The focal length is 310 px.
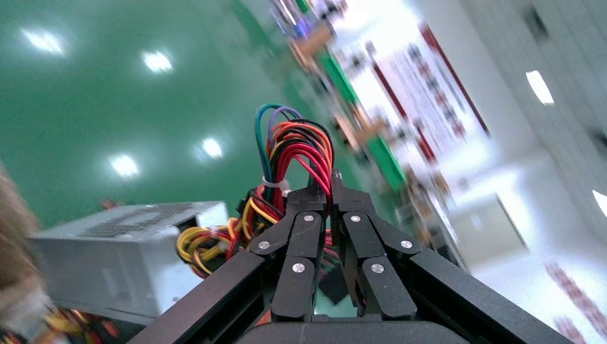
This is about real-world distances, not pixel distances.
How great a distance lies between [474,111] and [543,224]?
2.013m

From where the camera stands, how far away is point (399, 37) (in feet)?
15.144

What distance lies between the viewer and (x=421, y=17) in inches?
179.65

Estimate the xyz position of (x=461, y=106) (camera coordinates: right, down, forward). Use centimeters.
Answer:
(232.2, -102.9, 463.5)

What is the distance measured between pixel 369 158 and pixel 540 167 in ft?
8.529

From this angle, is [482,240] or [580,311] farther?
[482,240]

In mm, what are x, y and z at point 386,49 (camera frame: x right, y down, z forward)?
(1216, -1880, 4659)

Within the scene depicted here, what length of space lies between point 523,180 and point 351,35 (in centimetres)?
338.7

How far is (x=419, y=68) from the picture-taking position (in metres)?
4.629

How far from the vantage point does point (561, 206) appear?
4.615 meters

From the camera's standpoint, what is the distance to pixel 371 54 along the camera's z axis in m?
4.698

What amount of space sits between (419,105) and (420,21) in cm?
121.7

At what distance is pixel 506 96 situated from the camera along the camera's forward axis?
459.7 centimetres

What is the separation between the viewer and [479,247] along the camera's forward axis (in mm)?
4877

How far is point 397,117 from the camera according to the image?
4.766m

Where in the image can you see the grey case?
(107,254)
